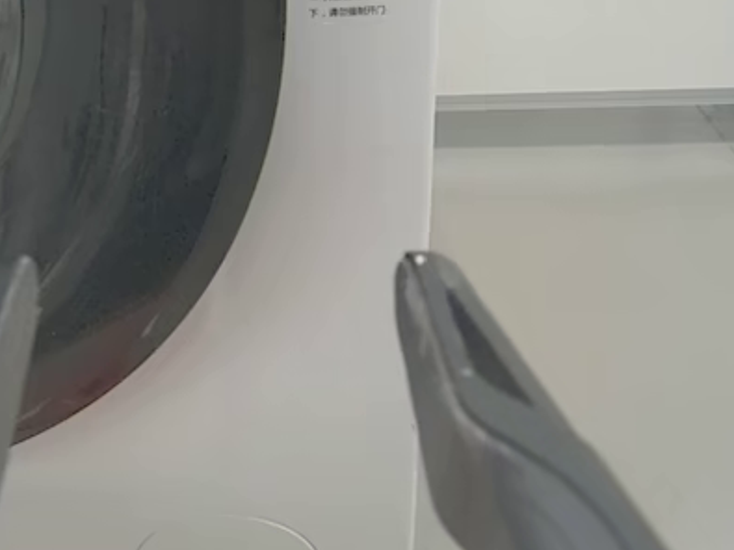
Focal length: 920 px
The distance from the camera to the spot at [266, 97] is 12.5 inches.
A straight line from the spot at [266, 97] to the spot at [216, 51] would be 1.0 inches long.
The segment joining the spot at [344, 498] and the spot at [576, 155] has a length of 27.2 inches.
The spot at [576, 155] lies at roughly 43.1 inches from the camera.
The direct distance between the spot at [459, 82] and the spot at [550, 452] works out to 37.6 inches.
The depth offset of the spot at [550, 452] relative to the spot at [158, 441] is -15.0 inches.
